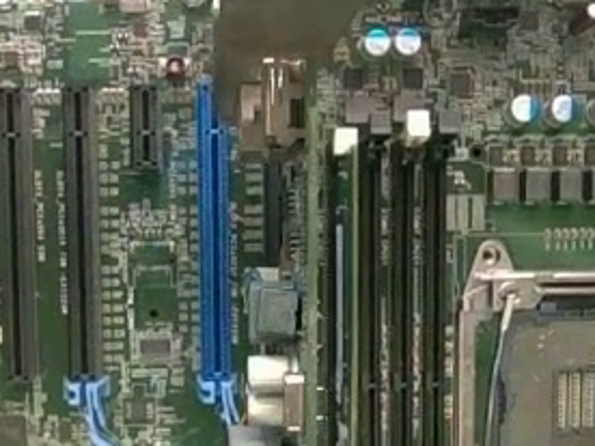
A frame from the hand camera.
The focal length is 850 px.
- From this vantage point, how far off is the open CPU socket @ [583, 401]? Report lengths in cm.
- Somewhere near 27.6 cm.
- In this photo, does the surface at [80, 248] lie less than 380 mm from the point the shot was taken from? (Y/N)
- Y
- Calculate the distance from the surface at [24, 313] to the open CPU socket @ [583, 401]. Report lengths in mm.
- The distance is about 180 mm.
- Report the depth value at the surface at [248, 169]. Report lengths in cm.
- It's roughly 26.7 cm from the lens.
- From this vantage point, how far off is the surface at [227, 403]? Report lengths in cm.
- I'd estimate 25.7 cm.
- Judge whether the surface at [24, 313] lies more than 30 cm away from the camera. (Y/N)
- N
